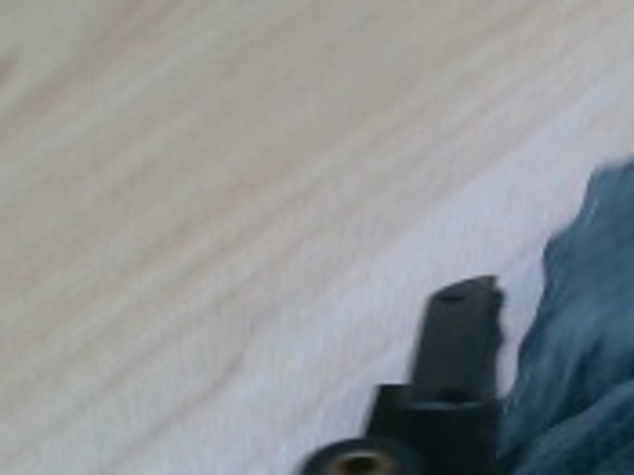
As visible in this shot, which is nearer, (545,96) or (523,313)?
(523,313)

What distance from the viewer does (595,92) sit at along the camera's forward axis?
5.95 inches

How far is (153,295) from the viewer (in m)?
0.150

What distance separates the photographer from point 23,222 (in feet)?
0.546

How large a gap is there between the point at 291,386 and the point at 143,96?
75 mm

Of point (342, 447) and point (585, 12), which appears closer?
point (342, 447)

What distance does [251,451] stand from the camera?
0.425 ft

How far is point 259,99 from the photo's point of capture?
0.170 m

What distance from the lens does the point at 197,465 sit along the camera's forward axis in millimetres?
131

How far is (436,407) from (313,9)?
127 millimetres

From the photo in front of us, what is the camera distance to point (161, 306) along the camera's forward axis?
0.488ft

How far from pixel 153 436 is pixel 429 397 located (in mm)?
73

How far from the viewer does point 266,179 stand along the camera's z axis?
0.159 metres

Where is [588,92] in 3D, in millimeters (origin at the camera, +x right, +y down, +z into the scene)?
(54, -29, 151)

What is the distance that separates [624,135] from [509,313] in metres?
0.050

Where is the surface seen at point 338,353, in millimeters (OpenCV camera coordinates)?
(4, 20, 135)

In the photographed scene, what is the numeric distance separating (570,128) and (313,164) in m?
0.050

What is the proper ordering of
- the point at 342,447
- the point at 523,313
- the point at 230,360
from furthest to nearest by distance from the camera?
the point at 230,360 > the point at 523,313 > the point at 342,447

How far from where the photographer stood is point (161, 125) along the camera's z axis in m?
0.172

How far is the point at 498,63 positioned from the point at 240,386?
8.2 centimetres

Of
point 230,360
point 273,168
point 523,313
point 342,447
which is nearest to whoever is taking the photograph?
point 342,447

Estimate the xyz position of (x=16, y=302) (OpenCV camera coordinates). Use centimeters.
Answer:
(-5.3, 1.2, 15.7)

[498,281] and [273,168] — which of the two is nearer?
[498,281]
